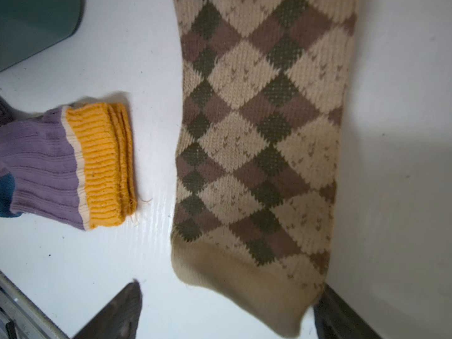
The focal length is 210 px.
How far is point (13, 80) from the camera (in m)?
0.21
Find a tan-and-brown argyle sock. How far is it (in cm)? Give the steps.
Position in the image: (267, 44)
Edges: (176, 163), (336, 164)
Span in pixels = √((336 - 176)² + (164 - 163)²) = 160 px
Actual span ≈ 8.0 cm
Depth = focal length · actual span / span in pixels = 210 · 8.0 / 160 = 10.5 cm
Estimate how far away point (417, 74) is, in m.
0.08
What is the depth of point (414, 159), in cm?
8.5
